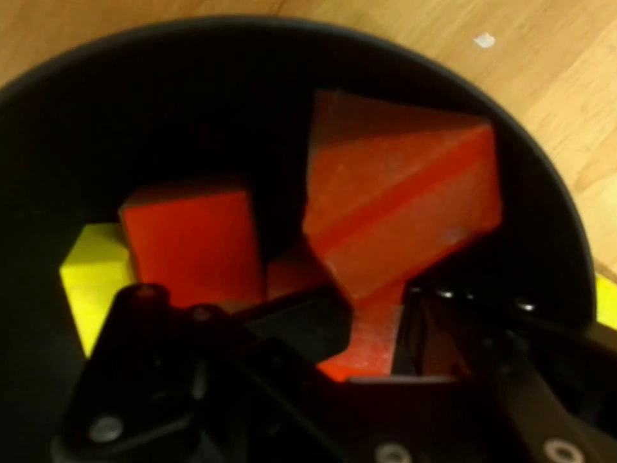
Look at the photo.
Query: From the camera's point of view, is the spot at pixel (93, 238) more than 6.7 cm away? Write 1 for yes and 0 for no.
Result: 1
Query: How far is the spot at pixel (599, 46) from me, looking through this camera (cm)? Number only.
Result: 16.2
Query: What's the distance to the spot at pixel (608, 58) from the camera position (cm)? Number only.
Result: 16.4
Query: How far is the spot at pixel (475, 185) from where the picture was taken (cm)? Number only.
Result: 12.3
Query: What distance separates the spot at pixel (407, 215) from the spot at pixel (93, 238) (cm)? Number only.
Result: 9.0
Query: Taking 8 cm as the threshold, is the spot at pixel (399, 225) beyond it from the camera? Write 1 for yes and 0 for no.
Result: 1
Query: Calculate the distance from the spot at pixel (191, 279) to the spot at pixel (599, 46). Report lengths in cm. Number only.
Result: 15.1
